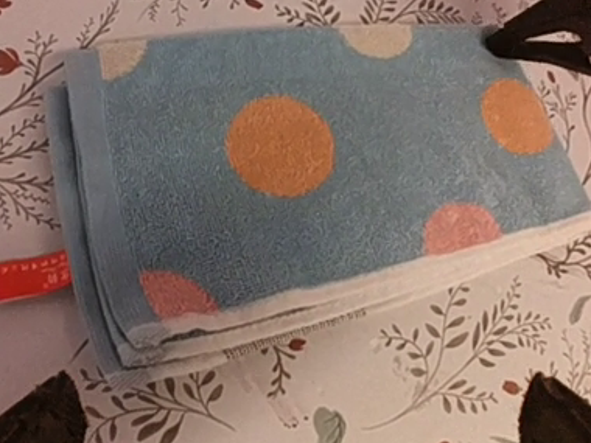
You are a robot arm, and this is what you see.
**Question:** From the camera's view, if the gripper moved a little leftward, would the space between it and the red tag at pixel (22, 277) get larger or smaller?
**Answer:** Smaller.

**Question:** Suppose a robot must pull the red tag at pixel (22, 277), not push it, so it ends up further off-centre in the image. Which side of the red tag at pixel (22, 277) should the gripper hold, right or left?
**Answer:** Left.

